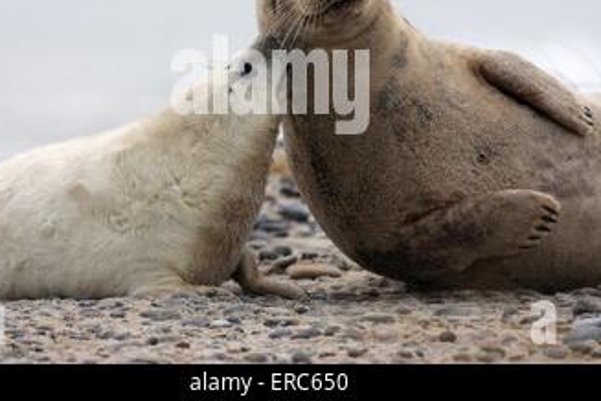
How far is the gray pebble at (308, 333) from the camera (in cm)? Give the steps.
Edges: (292, 337), (321, 331)
Physical size ≈ 13.7 cm
Apparent size = √((321 − 292)² + (337 − 331)²) = 30 px
Focal length ≈ 1530 px
Depth = focal length × physical size ÷ apparent size = 1530 × 13.7 ÷ 30 = 698.7 cm
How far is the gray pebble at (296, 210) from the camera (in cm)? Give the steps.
Edges: (277, 206), (310, 214)
Physical size ≈ 28.6 cm
Apparent size = √((310 − 277)² + (214 − 206)²) = 34 px
Depth = focal length × physical size ÷ apparent size = 1530 × 28.6 ÷ 34 = 1287.0 cm
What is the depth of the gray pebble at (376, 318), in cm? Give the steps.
Edges: (362, 318), (395, 319)
Physical size ≈ 16.4 cm
Apparent size = √((395 − 362)² + (319 − 318)²) = 33 px
Depth = focal length × physical size ÷ apparent size = 1530 × 16.4 ÷ 33 = 760.4 cm
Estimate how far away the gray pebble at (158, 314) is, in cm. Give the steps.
Edges: (140, 314), (179, 314)
Physical size ≈ 19.6 cm
Apparent size = 179 − 140 = 39 px
Depth = focal length × physical size ÷ apparent size = 1530 × 19.6 ÷ 39 = 768.9 cm
